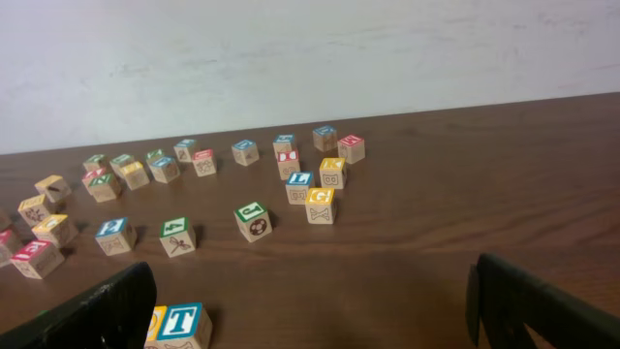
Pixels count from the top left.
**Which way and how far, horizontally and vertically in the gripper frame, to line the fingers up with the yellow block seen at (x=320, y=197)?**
0.5 inches right, 4.0 inches down.

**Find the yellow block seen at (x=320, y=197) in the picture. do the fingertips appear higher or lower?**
Lower.

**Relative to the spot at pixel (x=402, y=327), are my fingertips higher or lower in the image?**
Higher.

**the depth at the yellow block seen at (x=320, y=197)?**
14.0 inches.

